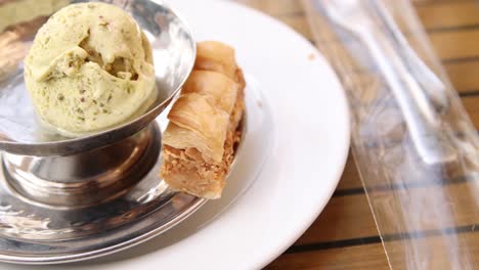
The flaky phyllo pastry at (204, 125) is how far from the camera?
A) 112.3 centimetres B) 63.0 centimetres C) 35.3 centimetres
C)
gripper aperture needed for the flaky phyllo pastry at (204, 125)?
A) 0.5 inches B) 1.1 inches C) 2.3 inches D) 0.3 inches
B)
